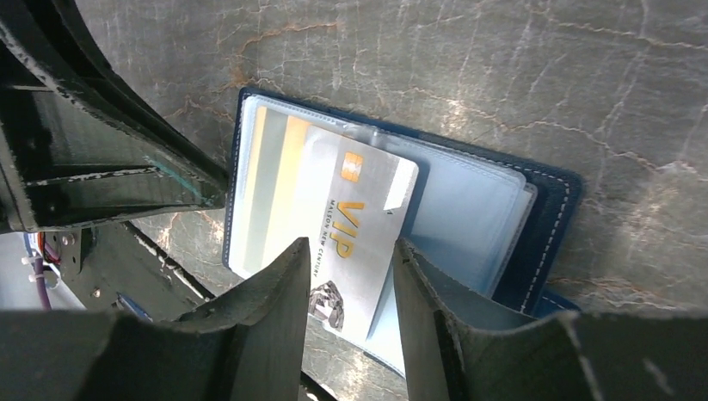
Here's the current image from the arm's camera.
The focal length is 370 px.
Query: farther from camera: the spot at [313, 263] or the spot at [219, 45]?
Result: the spot at [219, 45]
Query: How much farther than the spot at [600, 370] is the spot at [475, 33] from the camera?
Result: approx. 98 millimetres
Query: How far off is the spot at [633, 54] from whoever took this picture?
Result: approx. 107 millimetres
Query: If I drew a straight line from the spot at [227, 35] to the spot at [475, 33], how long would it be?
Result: approx. 132 millimetres
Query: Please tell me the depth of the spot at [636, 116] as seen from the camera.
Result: approx. 108 millimetres
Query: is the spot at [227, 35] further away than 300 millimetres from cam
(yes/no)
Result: no
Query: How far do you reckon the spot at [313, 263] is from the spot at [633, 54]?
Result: approx. 138 millimetres
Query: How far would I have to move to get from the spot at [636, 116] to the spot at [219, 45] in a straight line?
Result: approx. 191 millimetres
